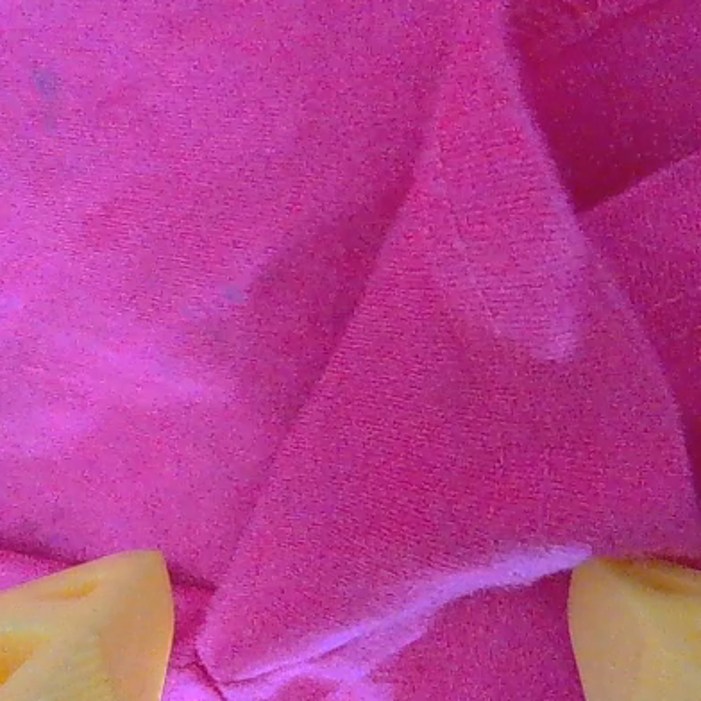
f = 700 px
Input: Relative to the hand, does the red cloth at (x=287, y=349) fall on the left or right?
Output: Pretty sure it's left.
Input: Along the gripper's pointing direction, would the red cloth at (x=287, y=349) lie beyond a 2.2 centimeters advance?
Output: Yes
